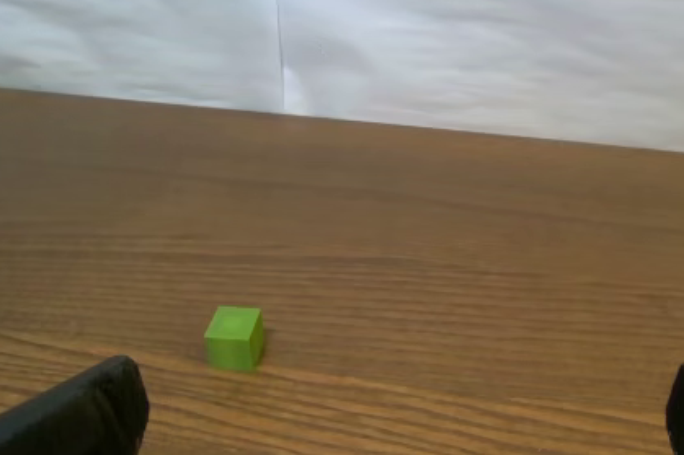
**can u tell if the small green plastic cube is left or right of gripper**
left

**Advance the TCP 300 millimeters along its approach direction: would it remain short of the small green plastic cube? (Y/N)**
N

